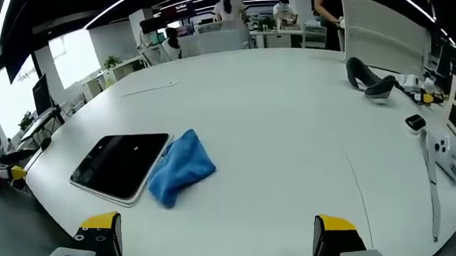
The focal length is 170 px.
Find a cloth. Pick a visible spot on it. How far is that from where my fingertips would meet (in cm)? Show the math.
Where the fingertips would meet: at (221, 210), depth ≈ 12.8 cm
Cloth: at (179, 167), depth ≈ 22.7 cm
Forward = object depth - fingertip depth = 22.7 - 12.8 = 9.9 cm
Right of the fingertips ≈ -4.9 cm
Down from the fingertips ≈ -2.0 cm
Total distance = sqrt(forward^2 + right^2 + down^2) = sqrt(9.9^2 + (-4.9)^2 + (-2.0)^2) = 11.2 cm
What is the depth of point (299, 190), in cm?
18.2
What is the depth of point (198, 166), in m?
0.23
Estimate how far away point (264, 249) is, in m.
0.14
